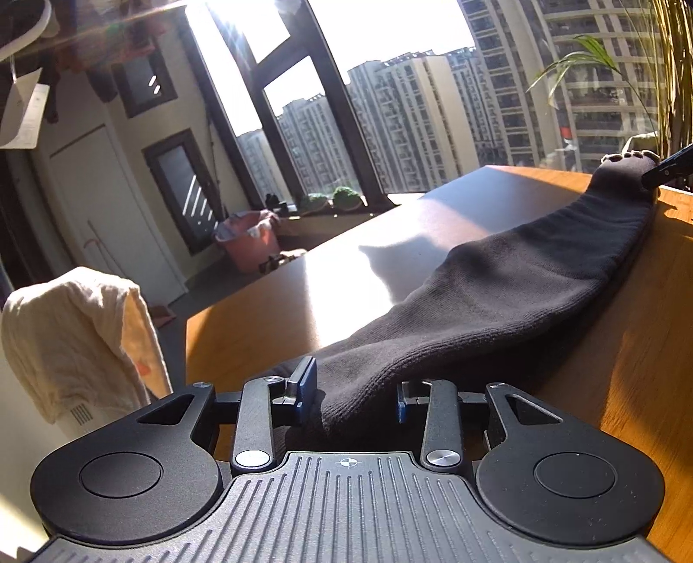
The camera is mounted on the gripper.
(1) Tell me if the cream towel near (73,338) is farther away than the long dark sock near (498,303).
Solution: Yes
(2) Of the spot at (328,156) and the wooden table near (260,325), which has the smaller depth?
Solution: Closer: the wooden table near (260,325)
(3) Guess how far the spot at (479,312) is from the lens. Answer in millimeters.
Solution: That's 193 mm.
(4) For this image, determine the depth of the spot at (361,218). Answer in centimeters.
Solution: About 173.2 cm from the camera.
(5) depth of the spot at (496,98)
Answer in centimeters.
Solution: It's about 101.5 cm away.
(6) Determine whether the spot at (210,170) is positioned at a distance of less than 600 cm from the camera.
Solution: Yes
